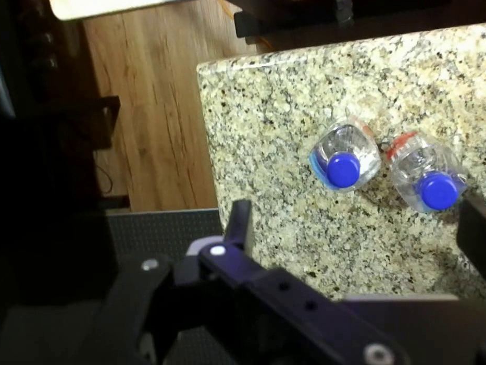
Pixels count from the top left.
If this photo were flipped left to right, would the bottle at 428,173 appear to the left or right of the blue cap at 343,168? left
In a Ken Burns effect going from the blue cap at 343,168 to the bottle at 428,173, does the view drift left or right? right
